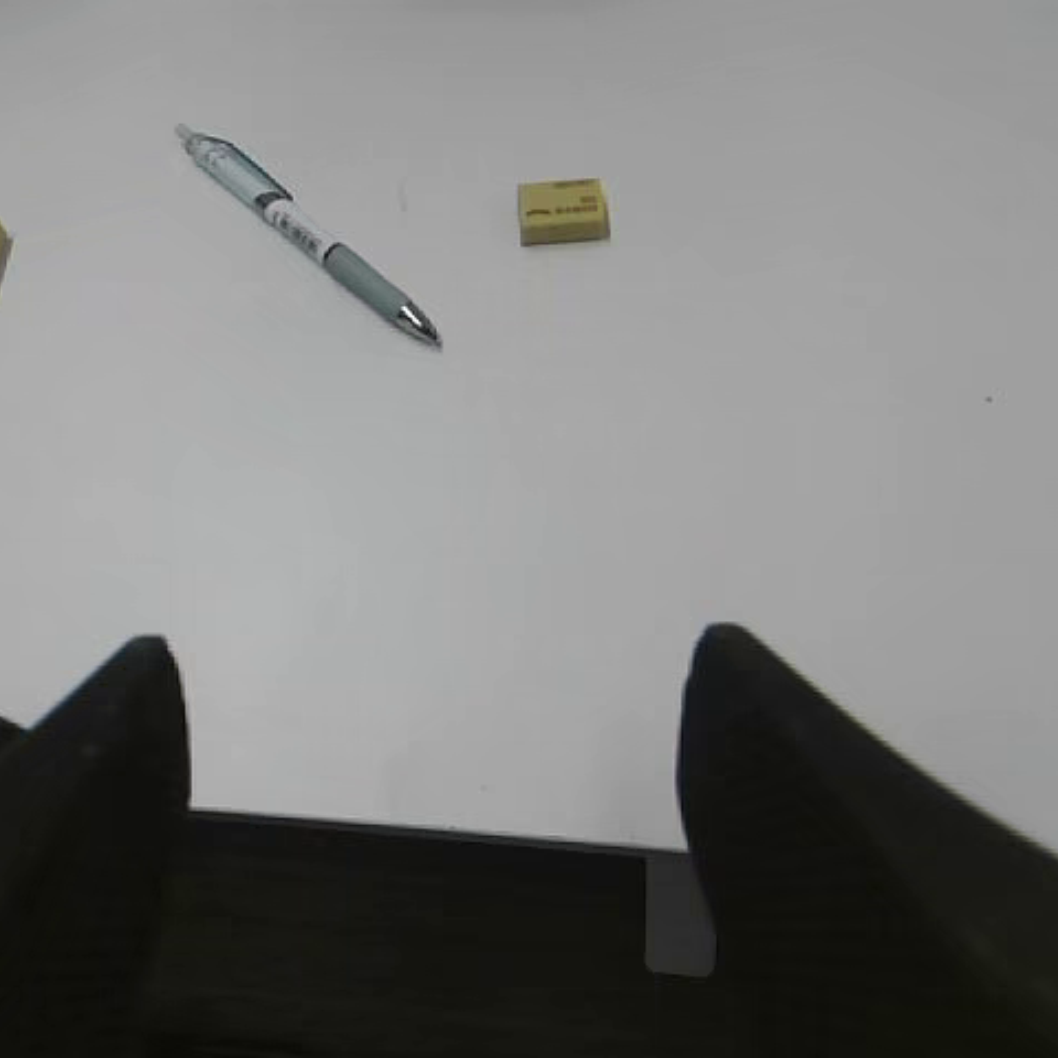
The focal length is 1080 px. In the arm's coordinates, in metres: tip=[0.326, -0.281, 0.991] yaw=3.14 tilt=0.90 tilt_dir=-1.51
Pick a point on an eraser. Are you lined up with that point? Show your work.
Eraser: pixel (563, 210)
Spot straight below the gripper: (509, 1003)
Gap right in the picture ~ 0.037 m
Gap up in the picture ~ 0.244 m
Picture right, in the arm's axes = (cos(yaw), sin(yaw)) = (cos(3.14), sin(3.14)) = (-1.000, 0.002)
Picture up, in the arm's axes = (-sin(yaw), cos(yaw)) = (-0.002, -1.000)
Move = gap right * picture right + gap up * picture up = 0.037 * (-1.000, 0.002) + 0.244 * (-0.002, -1.000) = (-0.037, -0.244) m
Target = tip + move = (0.326, -0.281) + (-0.037, -0.244) = (0.289, -0.525) m
Distance to move = sqrt((-0.037)**2 + (-0.244)**2) = 0.247 m
Lined up (within 0.02 m)? 0.247 >= 0.02, so no
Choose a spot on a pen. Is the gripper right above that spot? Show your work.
Pen: pixel (219, 159)
Spot straight below the gripper: (509, 1003)
Gap right in the picture ~ -0.095 m
Gap up in the picture ~ 0.279 m
Picture right, in the arm's axes = (cos(yaw), sin(yaw)) = (cos(3.14), sin(3.14)) = (-1.000, 0.002)
Picture up, in the arm's axes = (-sin(yaw), cos(yaw)) = (-0.002, -1.000)
Move = gap right * picture right + gap up * picture up = -0.095 * (-1.000, 0.002) + 0.279 * (-0.002, -1.000) = (0.094, -0.279) m
Target = tip + move = (0.326, -0.281) + (0.094, -0.279) = (0.420, -0.560) m
Distance to move = sqrt(0.094**2 + (-0.279)**2) = 0.294 m
Lined up (within 0.02 m)? 0.294 >= 0.02, so no
